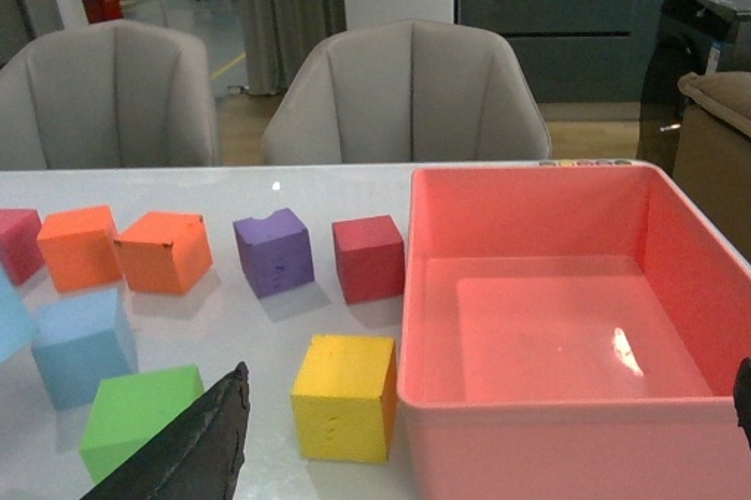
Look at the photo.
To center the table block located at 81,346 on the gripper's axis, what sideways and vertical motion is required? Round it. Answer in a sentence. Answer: You'd move 26 centimetres to the left and 21 centimetres down.
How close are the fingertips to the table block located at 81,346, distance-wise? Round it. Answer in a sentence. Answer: It's 43 centimetres.
